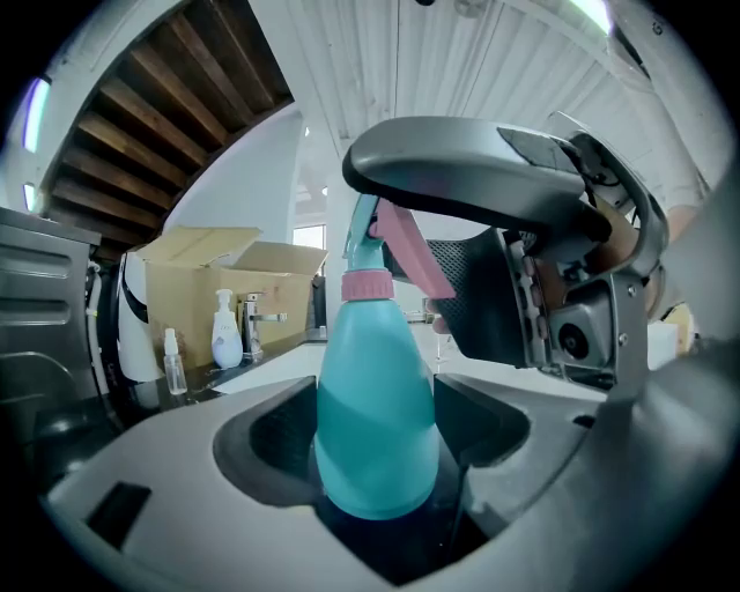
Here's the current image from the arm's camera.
> Let me know the depth of the spot at pixel (x=338, y=268).
182.2 cm
> Point to a spray bottle, then give the depth in centimetres. Not visible? Then just say "null".
(x=378, y=347), 5.9 cm
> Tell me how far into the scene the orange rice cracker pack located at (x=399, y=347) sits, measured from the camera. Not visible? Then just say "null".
null
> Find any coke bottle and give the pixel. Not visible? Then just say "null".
null
